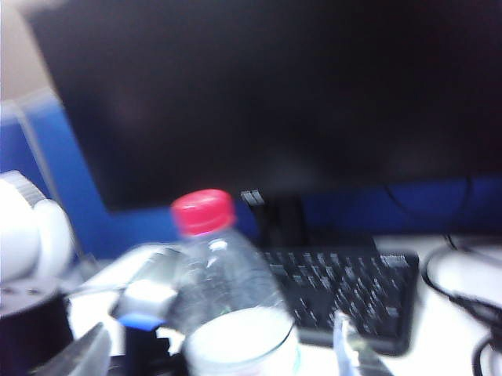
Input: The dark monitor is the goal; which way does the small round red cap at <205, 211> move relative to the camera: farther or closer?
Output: farther
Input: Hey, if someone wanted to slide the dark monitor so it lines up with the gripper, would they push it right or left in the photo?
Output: left
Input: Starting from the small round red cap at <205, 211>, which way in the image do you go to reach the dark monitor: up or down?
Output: up
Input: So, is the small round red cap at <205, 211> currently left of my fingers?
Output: yes
